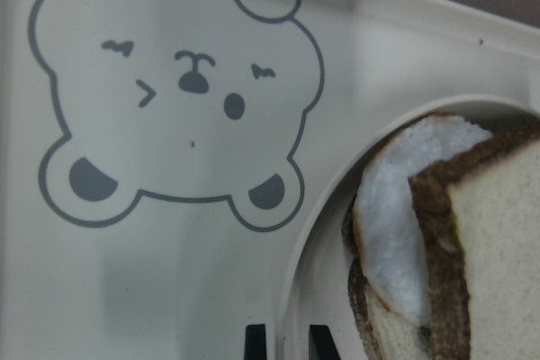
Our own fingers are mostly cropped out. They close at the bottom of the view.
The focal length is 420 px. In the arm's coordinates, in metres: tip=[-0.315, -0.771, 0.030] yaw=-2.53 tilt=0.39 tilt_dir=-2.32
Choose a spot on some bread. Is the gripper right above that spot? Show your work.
Bread: pixel (496, 255)
Spot straight below the gripper: (255, 327)
Gap right in the image ~ 0.070 m
Gap up in the image ~ 0.037 m
Image right, in the arm's axes = (cos(yaw), sin(yaw)) = (cos(-2.53), sin(-2.53)) = (-0.819, -0.574)
Image up, in the arm's axes = (-sin(yaw), cos(yaw)) = (0.574, -0.819)
Move = gap right * image right + gap up * image up = 0.070 * (-0.819, -0.574) + 0.037 * (0.574, -0.819) = (-0.036, -0.070) m
New position = tip + move = (-0.315, -0.771) + (-0.036, -0.070) = (-0.351, -0.841) m
Distance to move = sqrt((-0.036)**2 + (-0.070)**2) = 0.079 m
Lined up (within 0.02 m)? 0.079 >= 0.02, so no
